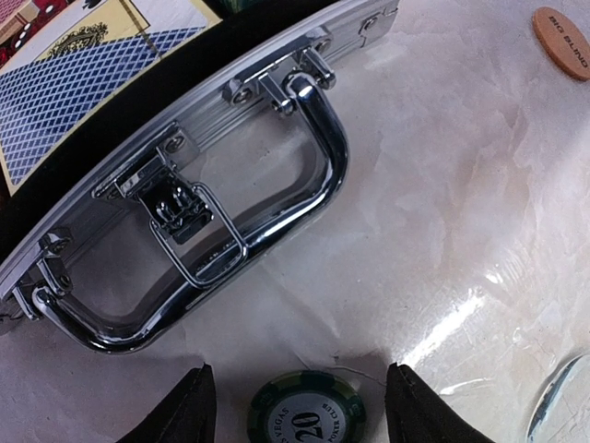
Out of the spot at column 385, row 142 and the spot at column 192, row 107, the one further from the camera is the spot at column 385, row 142.
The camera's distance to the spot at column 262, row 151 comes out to 10.7 cm.
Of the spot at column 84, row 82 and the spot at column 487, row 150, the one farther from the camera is the spot at column 487, row 150.
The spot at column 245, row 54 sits 7.6 cm from the camera.
